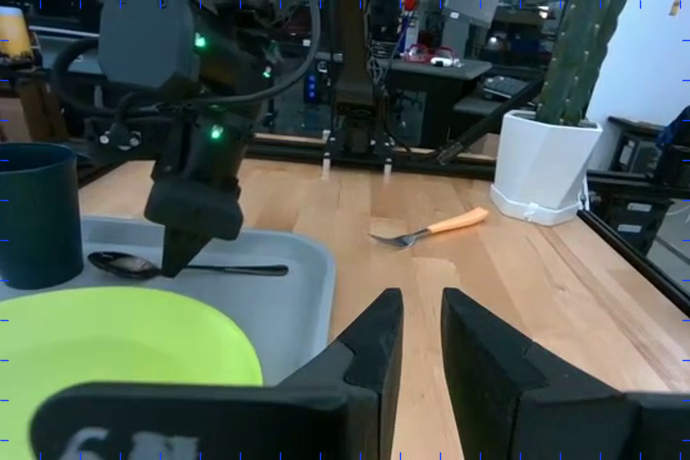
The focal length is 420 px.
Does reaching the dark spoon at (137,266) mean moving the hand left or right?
left
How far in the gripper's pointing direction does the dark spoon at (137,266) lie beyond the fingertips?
26.0cm
